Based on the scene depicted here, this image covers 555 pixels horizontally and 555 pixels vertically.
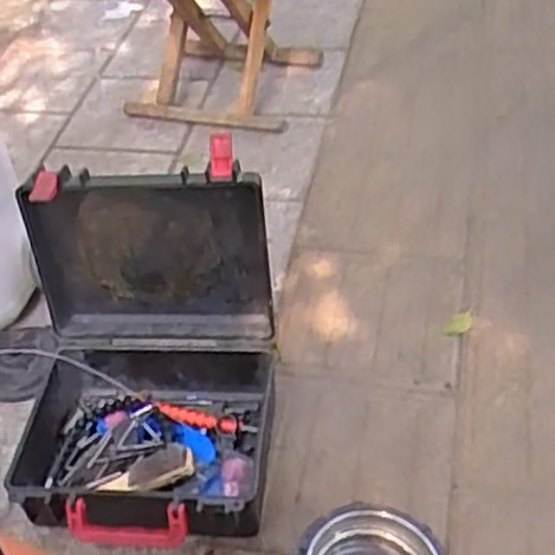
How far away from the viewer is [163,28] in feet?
5.952

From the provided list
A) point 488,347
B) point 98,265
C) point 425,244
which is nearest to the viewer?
point 98,265

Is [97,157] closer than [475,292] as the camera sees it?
No

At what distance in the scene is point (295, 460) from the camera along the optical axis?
3.188ft

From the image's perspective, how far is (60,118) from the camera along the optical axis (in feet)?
5.196

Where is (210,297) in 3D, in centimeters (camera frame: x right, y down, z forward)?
(-8.1, 2.4, 98.5)

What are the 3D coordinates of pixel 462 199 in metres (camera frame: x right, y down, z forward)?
(0.280, -0.118, 1.282)

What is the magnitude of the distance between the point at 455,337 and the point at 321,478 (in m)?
0.283

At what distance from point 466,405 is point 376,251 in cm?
28.6

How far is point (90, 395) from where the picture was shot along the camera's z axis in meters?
1.034

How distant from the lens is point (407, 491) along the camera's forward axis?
930 mm

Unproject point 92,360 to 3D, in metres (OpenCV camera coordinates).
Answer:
(-0.228, 0.102, 1.008)

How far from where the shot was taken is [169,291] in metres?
0.992

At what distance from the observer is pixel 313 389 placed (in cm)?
105.2

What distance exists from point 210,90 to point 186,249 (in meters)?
0.729

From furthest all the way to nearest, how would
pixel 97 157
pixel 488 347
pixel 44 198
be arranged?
pixel 97 157, pixel 488 347, pixel 44 198

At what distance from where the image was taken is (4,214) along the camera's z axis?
1.113 meters

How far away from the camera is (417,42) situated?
63.97 inches

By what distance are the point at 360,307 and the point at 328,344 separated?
0.244ft

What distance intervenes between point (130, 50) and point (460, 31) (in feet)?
2.210

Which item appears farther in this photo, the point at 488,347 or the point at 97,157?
the point at 97,157

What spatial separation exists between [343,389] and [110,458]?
304mm

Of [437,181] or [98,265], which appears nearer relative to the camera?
[98,265]
